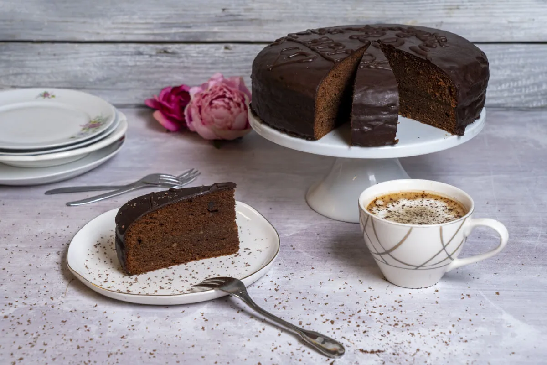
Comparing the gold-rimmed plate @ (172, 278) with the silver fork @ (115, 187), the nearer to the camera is the gold-rimmed plate.
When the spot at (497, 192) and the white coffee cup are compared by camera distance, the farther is the spot at (497, 192).
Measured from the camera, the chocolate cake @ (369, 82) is 82.9 centimeters away.
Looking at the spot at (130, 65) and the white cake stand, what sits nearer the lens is the white cake stand.
